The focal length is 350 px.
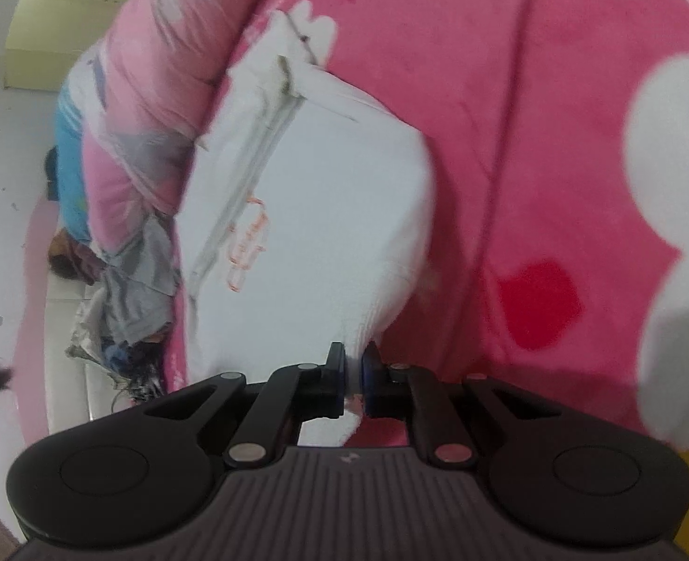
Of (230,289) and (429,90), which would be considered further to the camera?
(230,289)

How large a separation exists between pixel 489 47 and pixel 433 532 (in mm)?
264

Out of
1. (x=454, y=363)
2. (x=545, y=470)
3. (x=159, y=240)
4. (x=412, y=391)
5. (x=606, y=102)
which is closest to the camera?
(x=545, y=470)

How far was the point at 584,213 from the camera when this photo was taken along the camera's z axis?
14.9 centimetres

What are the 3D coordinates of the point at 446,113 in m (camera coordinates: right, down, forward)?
(0.071, -0.117, 0.219)

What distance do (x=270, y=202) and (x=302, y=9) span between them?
0.287 metres

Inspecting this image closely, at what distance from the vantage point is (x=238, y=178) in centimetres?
44.6

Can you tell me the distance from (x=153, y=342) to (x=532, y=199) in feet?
2.906

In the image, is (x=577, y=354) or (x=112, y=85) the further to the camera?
(x=112, y=85)

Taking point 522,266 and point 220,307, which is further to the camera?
point 220,307

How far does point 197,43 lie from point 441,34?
0.491m

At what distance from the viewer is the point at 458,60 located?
209 millimetres

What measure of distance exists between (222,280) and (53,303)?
1293mm

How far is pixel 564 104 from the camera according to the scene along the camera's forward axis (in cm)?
15.4

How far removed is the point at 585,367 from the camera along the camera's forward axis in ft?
0.472

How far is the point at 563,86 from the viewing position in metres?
0.153

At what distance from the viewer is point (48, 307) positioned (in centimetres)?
111.8

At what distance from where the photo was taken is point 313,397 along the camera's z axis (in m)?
0.093

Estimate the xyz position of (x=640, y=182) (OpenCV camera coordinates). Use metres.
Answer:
(0.148, -0.050, 0.123)

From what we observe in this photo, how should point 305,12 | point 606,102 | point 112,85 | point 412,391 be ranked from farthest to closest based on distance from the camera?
point 112,85, point 305,12, point 606,102, point 412,391

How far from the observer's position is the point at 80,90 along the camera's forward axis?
58.7 centimetres

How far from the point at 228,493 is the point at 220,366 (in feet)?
1.447

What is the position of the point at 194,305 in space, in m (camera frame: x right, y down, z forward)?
(-0.260, 0.043, 0.566)
